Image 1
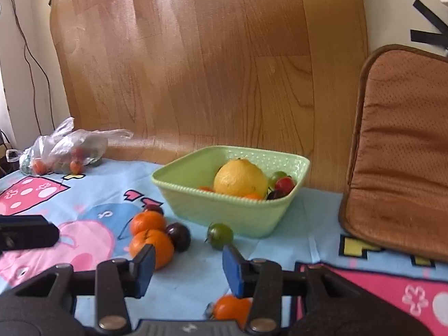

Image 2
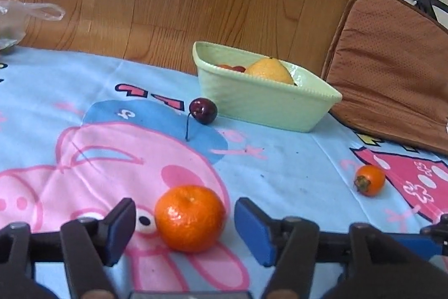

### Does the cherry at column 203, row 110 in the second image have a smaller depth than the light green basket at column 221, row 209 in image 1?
No.

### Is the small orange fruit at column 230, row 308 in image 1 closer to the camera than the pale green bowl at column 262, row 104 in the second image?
Yes.

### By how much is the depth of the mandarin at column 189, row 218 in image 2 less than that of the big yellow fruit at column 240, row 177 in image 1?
132mm.

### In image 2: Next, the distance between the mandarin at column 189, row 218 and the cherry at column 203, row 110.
158mm.

